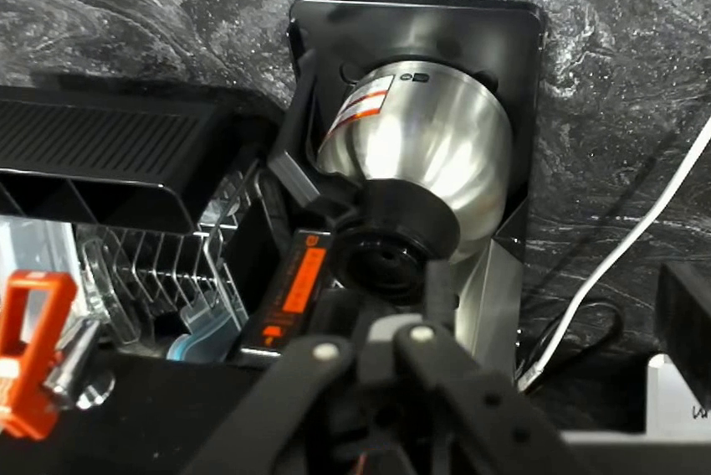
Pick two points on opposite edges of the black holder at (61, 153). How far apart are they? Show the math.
Real size ≈ 12.4 cm
Edge pixels: (64, 221), (76, 92)
Size in pixels = √((76 - 64)² + (221 - 92)²) = 130 px
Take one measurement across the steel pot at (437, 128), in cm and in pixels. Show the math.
Real size ≈ 15.6 cm
Edge pixels: (351, 95), (504, 195)
Size in pixels = √((504 - 351)² + (195 - 95)²) = 183 px
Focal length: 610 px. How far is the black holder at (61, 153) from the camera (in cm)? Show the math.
Distance = focal length × real size / size in pixels = 610 × 12.4 / 130 = 58.2 cm
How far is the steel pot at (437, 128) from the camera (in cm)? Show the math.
Distance = focal length × real size / size in pixels = 610 × 15.6 / 183 = 52.0 cm
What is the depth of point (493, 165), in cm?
51.4
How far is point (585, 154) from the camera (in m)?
0.60
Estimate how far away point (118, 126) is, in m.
0.55
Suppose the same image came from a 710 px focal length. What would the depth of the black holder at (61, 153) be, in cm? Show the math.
Distance = focal length × real size / size in pixels = 710 × 12.4 / 130 = 67.7 cm
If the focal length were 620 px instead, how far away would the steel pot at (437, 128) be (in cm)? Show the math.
Distance = focal length × real size / size in pixels = 620 × 15.6 / 183 = 52.9 cm
